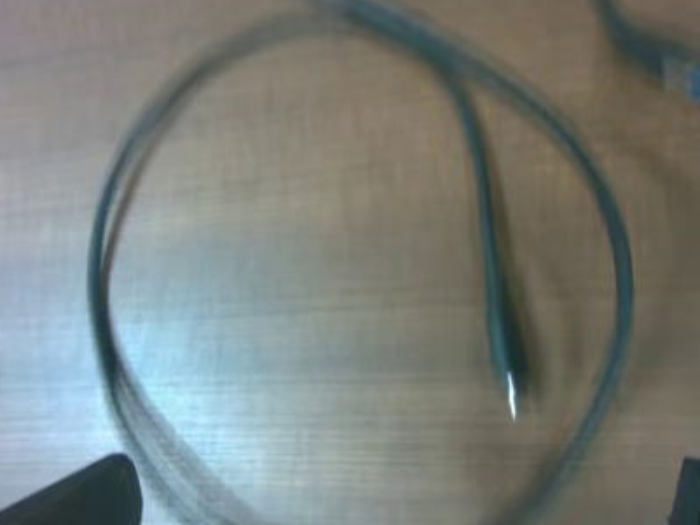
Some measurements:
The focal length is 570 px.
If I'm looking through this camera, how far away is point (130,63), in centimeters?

24.2

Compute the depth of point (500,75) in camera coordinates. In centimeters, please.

18.8

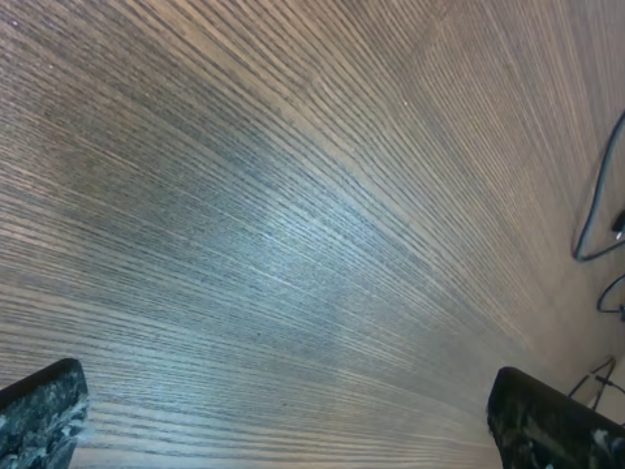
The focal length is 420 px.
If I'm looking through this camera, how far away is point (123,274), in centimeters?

14.2

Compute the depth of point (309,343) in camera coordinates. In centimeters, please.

22.0

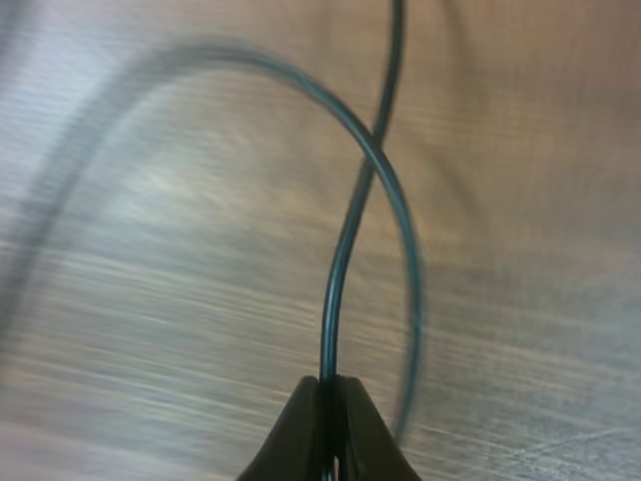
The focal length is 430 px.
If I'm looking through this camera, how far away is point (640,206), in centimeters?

12.4

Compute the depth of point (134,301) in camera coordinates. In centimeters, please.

14.8

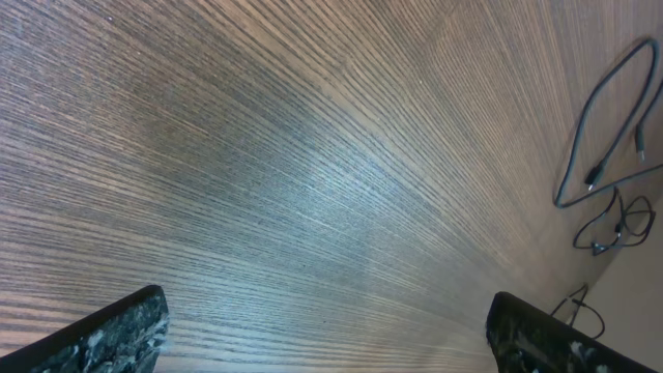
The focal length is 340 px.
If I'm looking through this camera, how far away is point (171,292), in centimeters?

15.4

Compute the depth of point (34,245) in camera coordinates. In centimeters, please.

11.5

